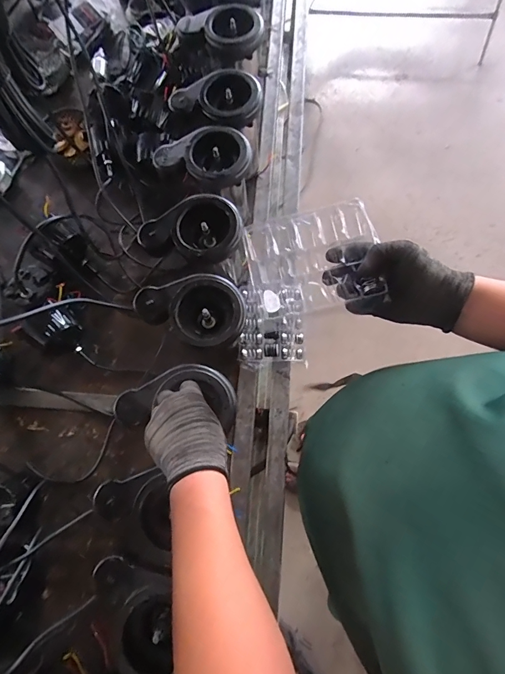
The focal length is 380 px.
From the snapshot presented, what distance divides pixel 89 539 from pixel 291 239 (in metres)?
0.616

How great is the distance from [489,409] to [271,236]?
319 mm

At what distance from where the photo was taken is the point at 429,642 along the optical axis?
0.693ft

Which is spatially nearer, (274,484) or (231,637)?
(231,637)

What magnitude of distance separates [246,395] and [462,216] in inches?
61.73

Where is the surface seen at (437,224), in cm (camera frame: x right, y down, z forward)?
(86.0, -52.5, 174.5)

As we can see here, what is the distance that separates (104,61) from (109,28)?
0.525 ft

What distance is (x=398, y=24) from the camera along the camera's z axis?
206.1 cm

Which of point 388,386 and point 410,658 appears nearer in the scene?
point 410,658

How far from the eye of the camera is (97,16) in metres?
0.975

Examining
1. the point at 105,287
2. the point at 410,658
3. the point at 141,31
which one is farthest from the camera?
the point at 141,31

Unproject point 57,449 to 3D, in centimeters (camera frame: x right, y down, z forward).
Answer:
(-36.5, 21.2, 70.5)

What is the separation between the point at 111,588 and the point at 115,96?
0.943 meters

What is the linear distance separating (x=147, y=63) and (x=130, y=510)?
935mm

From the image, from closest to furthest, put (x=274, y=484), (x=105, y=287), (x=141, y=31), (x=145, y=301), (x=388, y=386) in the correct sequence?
(x=388, y=386) < (x=145, y=301) < (x=274, y=484) < (x=105, y=287) < (x=141, y=31)

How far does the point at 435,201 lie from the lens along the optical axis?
177.2 centimetres

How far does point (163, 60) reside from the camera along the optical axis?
854 mm

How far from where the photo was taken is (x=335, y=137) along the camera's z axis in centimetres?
185.8

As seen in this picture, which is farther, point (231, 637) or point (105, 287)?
point (105, 287)

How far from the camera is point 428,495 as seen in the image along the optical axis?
273 mm

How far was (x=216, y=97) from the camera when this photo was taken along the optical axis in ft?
2.349

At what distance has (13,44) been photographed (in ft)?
1.579

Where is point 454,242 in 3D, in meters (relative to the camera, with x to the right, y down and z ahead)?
(0.930, -0.436, 1.730)
